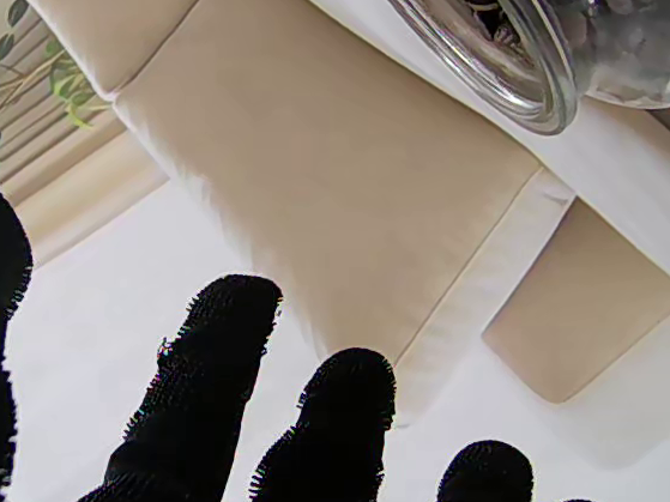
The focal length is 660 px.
- Give me the depth of the spot at (67, 466). Measure in cm. Return JSON.
- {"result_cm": 51.1}
- Judge whether the spot at (607, 243) lies more than 20 cm away from the camera. Return JSON.
- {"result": true}
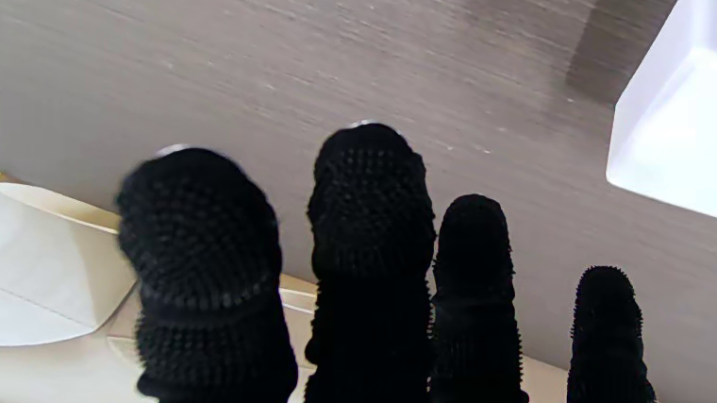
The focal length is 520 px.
- Give me the depth of the spot at (473, 99). Measure in cm. Return JSON.
- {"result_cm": 17.9}
- Judge whether the spot at (438, 167) lies more than 31 cm away from the camera. Return JSON.
- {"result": false}
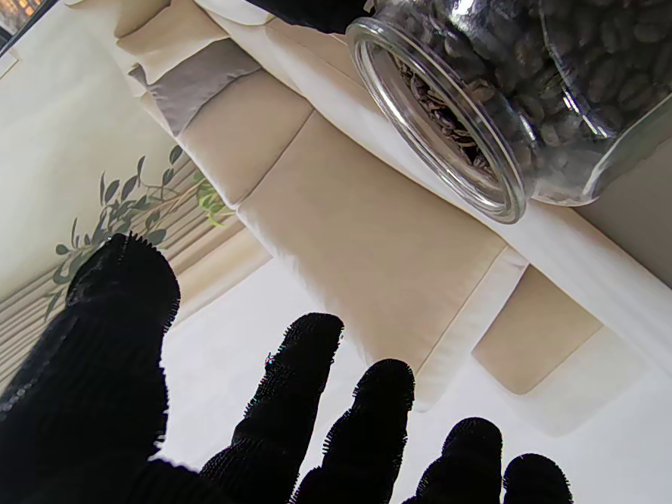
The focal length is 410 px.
- Give me the depth of the spot at (51, 284). Measure in cm. Return JSON.
- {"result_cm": 66.3}
- Judge whether the spot at (631, 15) lies more than 6 cm away from the camera. Return JSON.
- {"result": true}
